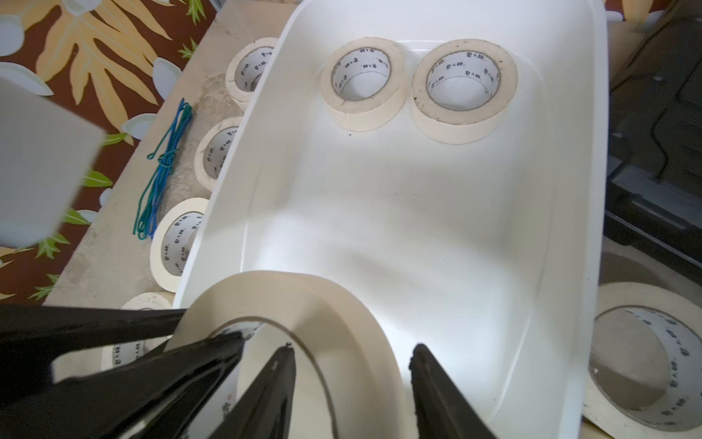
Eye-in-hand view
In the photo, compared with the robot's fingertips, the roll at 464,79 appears higher.
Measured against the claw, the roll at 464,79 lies right.
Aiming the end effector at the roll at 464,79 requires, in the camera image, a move up.
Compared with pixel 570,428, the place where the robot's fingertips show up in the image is higher.
